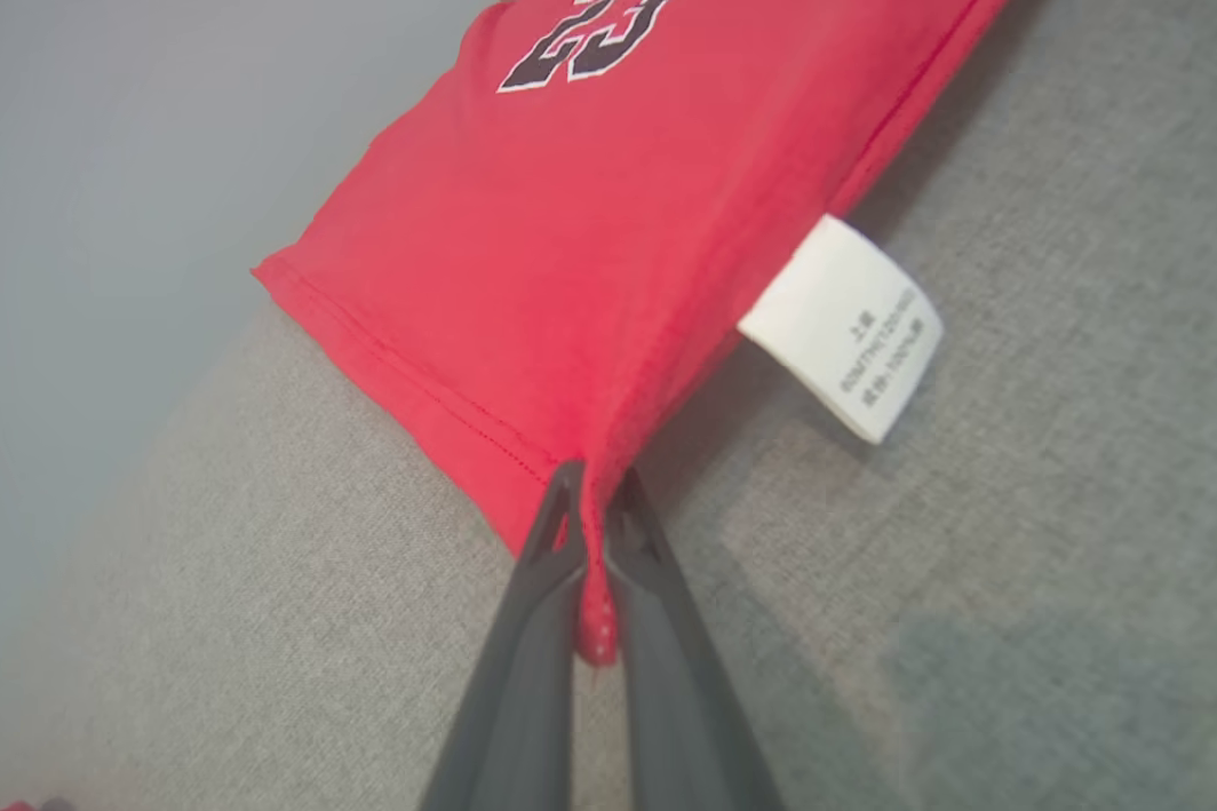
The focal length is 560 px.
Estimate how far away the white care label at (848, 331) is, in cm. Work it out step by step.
Physical size: about 2.5 cm
Opposite edges: (804, 383), (902, 271)
Apparent size = sqrt((902 - 804)^2 + (383 - 271)^2) = 149 px
Distance = focal length * physical size / apparent size = 560 * 2.5 / 149 = 9.4 cm
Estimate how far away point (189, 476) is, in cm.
23.7
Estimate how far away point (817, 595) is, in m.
0.108
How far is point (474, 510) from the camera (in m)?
0.150
